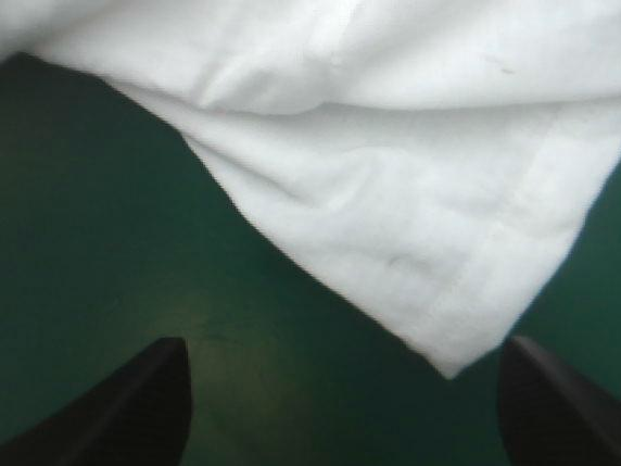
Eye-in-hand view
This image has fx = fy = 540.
(1) Looking at the image, how far left or right of the fingertips is the T-shirt near 435,273?
a. 0.9 inches right
b. 0.9 inches left
Solution: a.
(2) Using the camera on the wrist, should the hand be nudged up or down to point right at the T-shirt near 435,273?
a. down
b. up
Solution: b.
